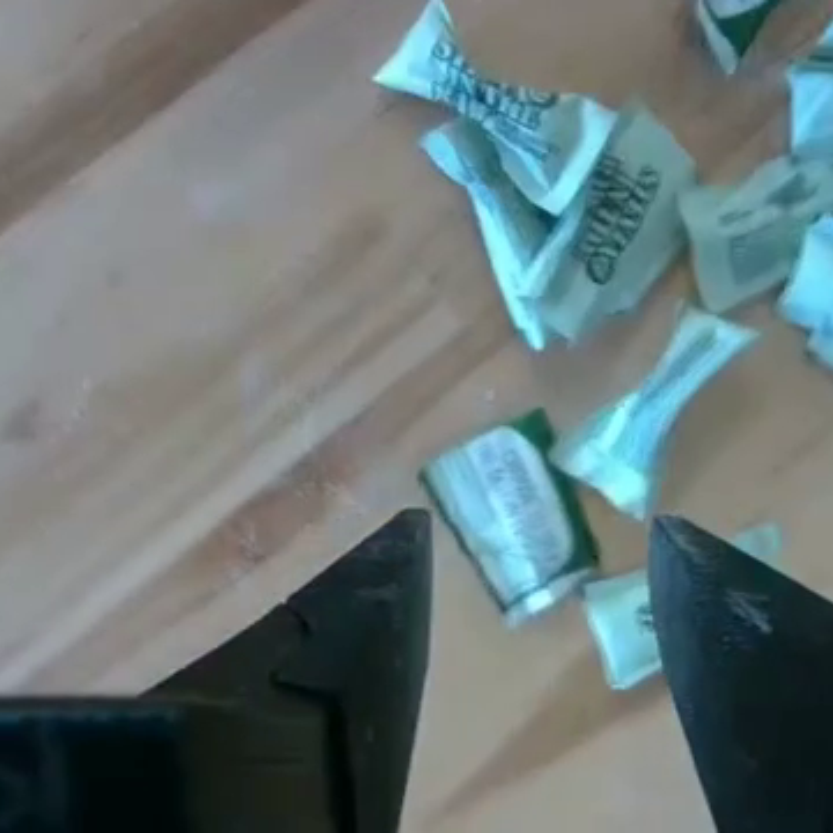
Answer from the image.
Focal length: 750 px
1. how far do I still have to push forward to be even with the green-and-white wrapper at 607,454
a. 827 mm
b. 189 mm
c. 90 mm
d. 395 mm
c
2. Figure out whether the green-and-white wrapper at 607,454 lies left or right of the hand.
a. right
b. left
a
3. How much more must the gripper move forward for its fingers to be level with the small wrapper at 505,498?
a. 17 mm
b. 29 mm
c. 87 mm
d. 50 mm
c
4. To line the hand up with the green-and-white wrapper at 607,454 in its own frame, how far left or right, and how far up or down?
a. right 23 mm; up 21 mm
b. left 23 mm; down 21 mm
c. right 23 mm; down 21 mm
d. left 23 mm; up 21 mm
c
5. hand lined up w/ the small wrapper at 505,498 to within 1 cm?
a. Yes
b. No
b
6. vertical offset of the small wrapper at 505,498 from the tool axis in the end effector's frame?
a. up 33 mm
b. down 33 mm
b
